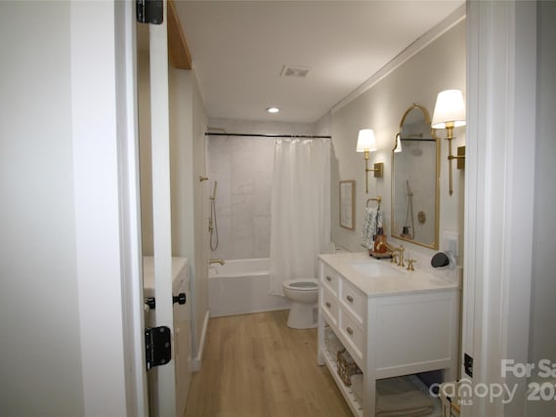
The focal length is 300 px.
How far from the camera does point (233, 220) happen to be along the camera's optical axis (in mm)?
4266

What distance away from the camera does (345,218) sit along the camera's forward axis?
3.25 meters

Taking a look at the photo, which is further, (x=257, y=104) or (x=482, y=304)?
(x=257, y=104)

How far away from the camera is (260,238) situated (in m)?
4.33

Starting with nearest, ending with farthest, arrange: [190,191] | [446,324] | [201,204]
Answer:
[446,324] → [190,191] → [201,204]

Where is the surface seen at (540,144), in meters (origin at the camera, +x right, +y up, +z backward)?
(0.68, 0.17, -0.76)

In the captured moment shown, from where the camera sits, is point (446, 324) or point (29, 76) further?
point (446, 324)

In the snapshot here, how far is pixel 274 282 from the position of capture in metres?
3.47

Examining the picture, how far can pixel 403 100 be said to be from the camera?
2158 millimetres

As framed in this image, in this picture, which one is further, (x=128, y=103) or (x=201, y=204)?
(x=201, y=204)

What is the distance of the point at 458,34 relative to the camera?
5.32 feet

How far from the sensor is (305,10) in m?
1.64

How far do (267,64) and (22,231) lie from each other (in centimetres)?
217

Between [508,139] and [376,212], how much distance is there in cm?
179

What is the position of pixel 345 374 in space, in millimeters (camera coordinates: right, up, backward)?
(459, -1125, -2031)

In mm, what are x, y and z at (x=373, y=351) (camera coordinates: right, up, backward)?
(511, -758, -1587)

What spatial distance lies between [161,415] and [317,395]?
164 centimetres

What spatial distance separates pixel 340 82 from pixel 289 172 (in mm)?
1153

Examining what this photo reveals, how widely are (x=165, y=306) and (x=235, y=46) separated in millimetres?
1883

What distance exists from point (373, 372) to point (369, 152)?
1.78 meters

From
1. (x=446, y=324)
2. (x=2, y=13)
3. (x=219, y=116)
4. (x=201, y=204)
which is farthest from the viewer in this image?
(x=219, y=116)

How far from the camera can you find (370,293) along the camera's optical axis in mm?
1556

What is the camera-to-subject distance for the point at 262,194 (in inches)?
171
